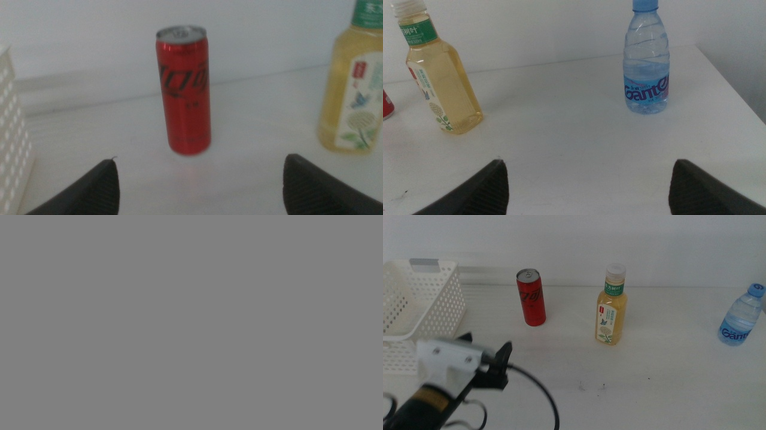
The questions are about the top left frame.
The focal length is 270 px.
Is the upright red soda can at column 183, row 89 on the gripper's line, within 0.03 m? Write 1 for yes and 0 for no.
1
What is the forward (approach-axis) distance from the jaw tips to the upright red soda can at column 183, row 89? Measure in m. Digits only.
0.167
